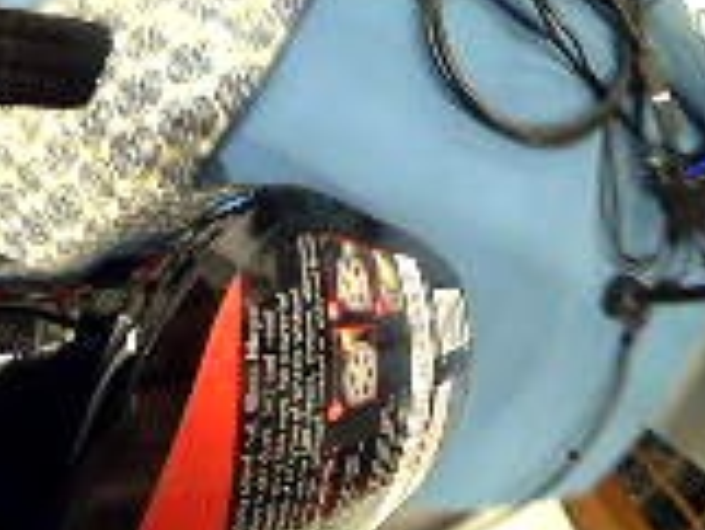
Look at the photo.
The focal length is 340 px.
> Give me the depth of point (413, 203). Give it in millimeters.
203 mm
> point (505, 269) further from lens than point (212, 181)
yes
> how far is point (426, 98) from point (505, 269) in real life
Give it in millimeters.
120 mm
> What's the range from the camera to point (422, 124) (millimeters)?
191 mm
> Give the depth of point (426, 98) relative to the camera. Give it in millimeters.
187 mm
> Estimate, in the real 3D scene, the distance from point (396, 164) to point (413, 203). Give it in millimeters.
26 mm
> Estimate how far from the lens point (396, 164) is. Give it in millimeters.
196 mm
